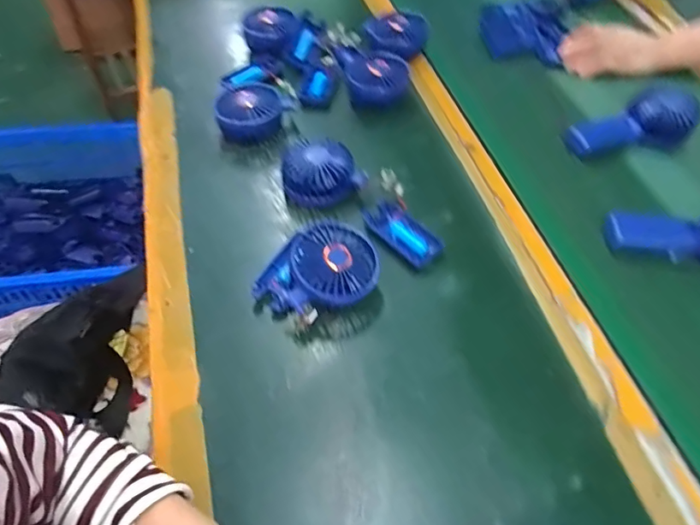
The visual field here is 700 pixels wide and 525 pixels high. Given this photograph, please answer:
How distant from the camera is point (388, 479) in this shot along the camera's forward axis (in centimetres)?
41.8

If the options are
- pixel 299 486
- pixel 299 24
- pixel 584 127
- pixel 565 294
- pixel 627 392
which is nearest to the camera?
pixel 299 486

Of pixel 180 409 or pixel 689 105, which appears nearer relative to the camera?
pixel 180 409

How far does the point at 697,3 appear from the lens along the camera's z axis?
113.2 cm

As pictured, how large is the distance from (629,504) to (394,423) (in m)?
0.196

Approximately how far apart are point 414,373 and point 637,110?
49.9cm

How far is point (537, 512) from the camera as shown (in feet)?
1.310

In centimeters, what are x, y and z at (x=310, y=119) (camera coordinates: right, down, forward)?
(-5.9, -21.0, 74.3)

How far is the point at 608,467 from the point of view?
16.39 inches

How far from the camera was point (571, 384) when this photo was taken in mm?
461

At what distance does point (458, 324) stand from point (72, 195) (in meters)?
1.185

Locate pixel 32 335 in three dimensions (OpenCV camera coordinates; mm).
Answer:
(-428, 99, 667)

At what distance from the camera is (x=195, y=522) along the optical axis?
1.012 feet

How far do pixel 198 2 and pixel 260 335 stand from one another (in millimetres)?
714

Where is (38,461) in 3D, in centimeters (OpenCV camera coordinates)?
(-19.1, 12.2, 30.0)

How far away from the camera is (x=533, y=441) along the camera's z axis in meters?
0.437

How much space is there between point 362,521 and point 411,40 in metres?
0.659

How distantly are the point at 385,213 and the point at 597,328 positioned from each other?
254 mm

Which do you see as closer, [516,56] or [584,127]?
[584,127]

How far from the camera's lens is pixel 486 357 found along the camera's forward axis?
48.6 cm

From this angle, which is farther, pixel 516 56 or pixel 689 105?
pixel 516 56

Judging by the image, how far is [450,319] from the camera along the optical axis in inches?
20.21

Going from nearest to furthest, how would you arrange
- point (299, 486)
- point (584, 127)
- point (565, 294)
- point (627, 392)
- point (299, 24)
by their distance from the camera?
1. point (299, 486)
2. point (627, 392)
3. point (565, 294)
4. point (584, 127)
5. point (299, 24)
